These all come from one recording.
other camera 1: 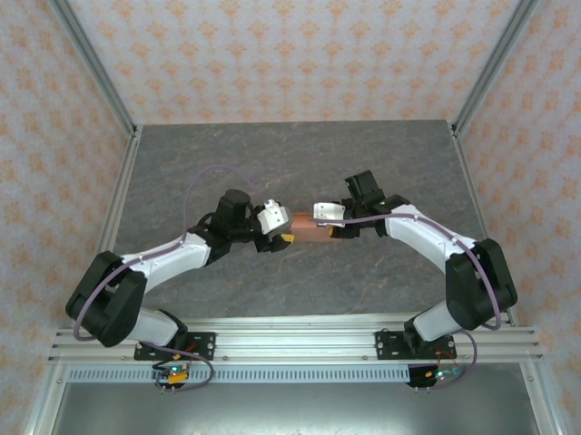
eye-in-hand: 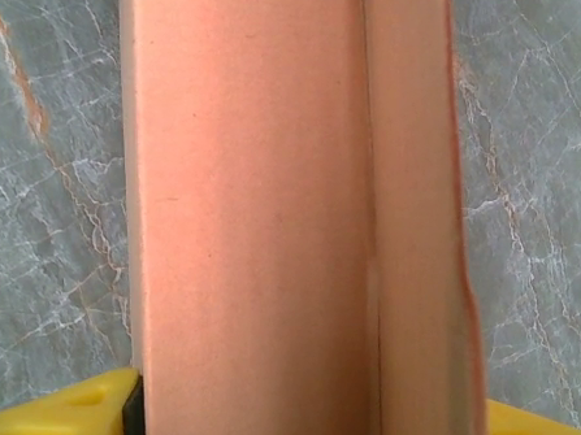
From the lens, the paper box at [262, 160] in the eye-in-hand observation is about 3.0 inches away.
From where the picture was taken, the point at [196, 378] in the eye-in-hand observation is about 2.9 inches away.
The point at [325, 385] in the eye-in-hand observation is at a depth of 3.1 inches.
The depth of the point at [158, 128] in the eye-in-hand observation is 2.9 inches.
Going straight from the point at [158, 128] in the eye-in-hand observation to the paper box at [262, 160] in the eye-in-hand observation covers 0.6 inches.
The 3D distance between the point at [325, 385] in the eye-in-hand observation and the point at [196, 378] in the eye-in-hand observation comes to 0.8 inches.
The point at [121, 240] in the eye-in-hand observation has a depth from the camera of 6.5 inches.
